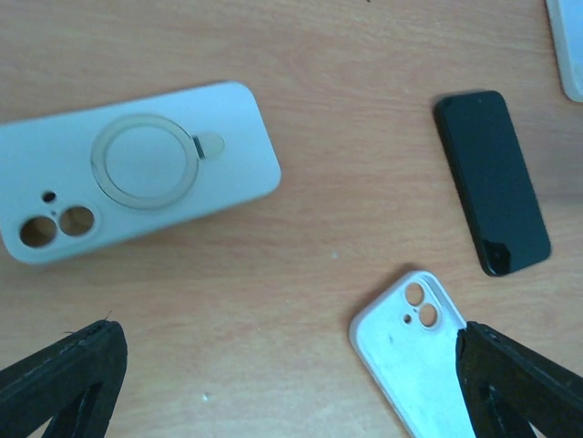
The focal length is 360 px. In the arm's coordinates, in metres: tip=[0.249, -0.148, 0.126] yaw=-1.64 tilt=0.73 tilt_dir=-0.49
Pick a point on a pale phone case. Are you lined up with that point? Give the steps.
Pale phone case: pixel (106, 175)
Going straight down, the gripper lands at: (220, 314)
Offset right in the picture: about -0.067 m
Offset up in the picture: about 0.074 m
Picture right, in the arm's axes = (cos(yaw), sin(yaw)) = (cos(-1.64), sin(-1.64)) = (-0.069, -0.998)
Picture up, in the arm's axes = (-sin(yaw), cos(yaw)) = (0.998, -0.069)
Move = offset right * picture right + offset up * picture up = -0.067 * (-0.069, -0.998) + 0.074 * (0.998, -0.069) = (0.078, 0.062) m
Goal = tip + move = (0.249, -0.148) + (0.078, 0.062) = (0.327, -0.086) m
Length of the move = sqrt(0.078^2 + 0.062^2) = 0.100 m
Lined up (within 0.02 m)? 0.100 >= 0.02, so no
